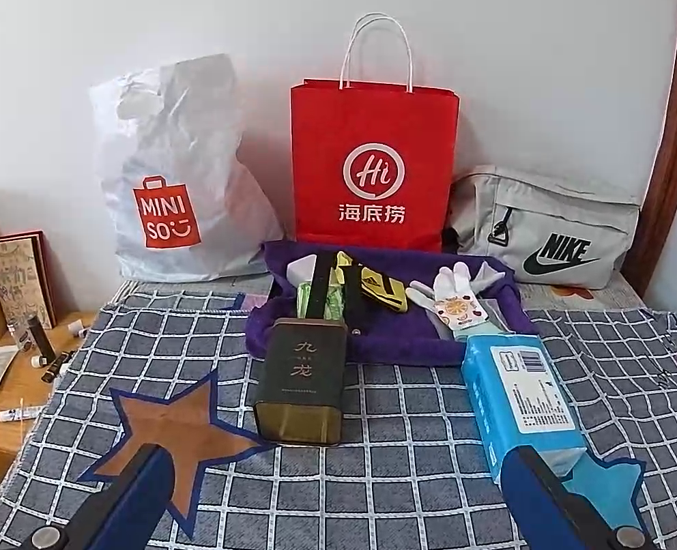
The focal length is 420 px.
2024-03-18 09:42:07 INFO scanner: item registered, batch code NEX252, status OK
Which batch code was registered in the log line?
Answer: NEX252
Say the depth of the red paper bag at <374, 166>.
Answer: 575 millimetres
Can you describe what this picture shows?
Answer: Several bags stand against a white wall behind a purple container of gloves and other items, with a dark tin and a blue pack on a checked cloth and two gripper fingers at the bottom edge.
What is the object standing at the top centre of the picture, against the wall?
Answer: A red paper shopping bag
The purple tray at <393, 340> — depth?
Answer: 463 millimetres
